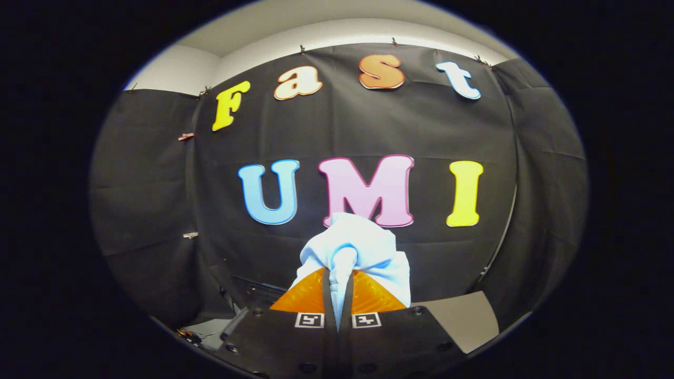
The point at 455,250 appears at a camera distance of 59.1 centimetres.
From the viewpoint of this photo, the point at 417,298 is 65.1 centimetres away.
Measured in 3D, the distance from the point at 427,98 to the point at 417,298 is 103.5 centimetres.
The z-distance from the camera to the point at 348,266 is 12.7 centimetres.
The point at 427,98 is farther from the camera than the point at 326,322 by 45.5 centimetres.
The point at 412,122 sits 55.5 centimetres from the camera.
